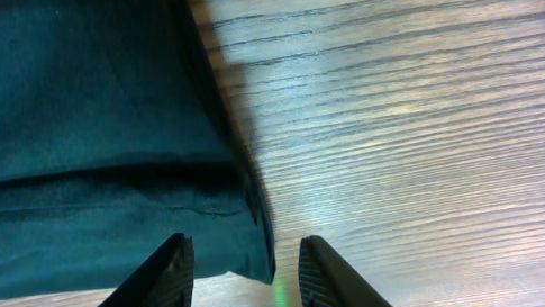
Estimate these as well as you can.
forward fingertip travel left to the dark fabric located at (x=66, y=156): 0.056 m
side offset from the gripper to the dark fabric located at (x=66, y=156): left 0.073 m
